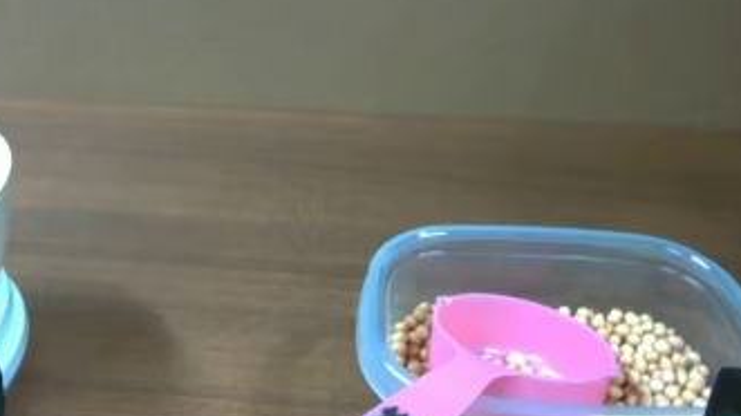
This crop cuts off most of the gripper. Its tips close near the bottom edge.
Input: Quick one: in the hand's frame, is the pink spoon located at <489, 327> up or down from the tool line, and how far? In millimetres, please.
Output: Down 141 mm
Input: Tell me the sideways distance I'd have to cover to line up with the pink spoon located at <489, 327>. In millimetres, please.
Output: Right 58 mm
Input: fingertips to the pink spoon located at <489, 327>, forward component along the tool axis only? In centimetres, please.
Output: About 18.7 cm
